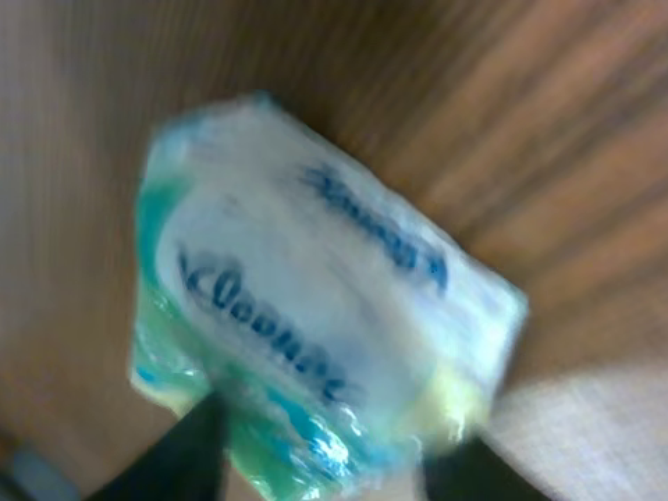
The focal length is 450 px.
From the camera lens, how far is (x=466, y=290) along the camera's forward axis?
0.07 m

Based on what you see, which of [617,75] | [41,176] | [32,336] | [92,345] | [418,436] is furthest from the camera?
[32,336]

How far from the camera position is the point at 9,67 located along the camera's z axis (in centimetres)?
10.7

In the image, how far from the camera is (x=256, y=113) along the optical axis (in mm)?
73

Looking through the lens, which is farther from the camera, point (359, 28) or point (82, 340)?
point (82, 340)

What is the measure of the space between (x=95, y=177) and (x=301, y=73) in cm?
7.1

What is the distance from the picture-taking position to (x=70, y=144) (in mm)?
111

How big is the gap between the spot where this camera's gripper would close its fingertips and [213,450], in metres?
0.03

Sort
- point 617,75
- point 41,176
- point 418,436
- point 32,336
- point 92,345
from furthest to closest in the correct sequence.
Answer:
point 32,336 > point 92,345 > point 41,176 > point 418,436 > point 617,75

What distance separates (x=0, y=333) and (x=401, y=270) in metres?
0.26

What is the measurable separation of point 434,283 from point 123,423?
19.7cm

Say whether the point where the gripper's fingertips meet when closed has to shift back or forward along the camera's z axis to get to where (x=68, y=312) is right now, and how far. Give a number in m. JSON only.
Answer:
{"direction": "forward", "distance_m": 0.077}

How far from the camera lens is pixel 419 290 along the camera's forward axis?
0.233 feet

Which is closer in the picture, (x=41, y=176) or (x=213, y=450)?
(x=213, y=450)

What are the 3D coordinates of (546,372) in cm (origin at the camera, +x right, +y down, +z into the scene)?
(3.6, 2.1, 7.7)

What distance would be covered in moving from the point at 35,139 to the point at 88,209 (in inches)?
0.88

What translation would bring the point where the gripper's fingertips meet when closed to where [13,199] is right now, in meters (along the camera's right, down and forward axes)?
(-0.103, -0.051, 0.049)

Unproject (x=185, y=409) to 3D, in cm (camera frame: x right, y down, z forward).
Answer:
(-2.7, 2.9, 8.2)

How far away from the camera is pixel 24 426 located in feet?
1.13

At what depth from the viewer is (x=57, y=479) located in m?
0.41

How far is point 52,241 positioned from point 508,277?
0.464ft

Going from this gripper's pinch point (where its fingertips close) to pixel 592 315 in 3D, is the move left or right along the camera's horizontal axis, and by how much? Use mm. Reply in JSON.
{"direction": "right", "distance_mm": 41}

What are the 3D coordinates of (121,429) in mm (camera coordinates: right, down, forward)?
(-104, 88, 218)

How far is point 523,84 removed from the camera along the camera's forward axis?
0.06 meters

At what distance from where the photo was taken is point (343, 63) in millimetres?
66

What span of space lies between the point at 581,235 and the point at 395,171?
0.03m
